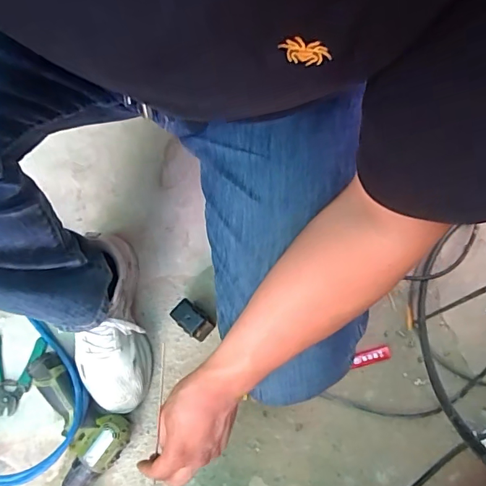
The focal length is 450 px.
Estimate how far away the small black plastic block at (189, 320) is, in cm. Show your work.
Edges: (177, 304), (209, 335)
Physical size ≈ 7.1 cm
Size in the image = √((209 − 177)² + (335 − 304)²) = 45 px
Distance = focal length × physical size / size in the image = 450 × 7.1 / 45 = 71.0 cm
